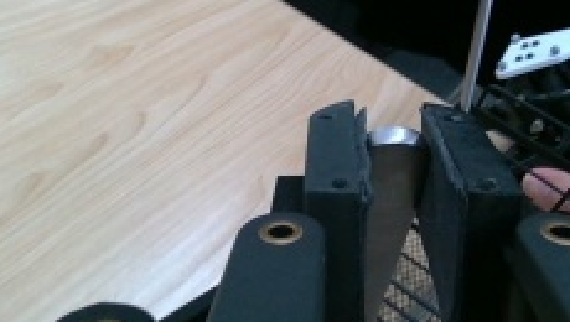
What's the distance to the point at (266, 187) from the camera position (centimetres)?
37.5 centimetres.

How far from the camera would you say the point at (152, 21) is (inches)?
18.5 inches.

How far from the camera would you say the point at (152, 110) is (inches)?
15.7 inches.

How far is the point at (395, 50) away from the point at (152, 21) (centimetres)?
87.4 centimetres.

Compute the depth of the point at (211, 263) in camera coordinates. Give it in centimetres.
32.7 centimetres.

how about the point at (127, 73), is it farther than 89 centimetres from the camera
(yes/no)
No.

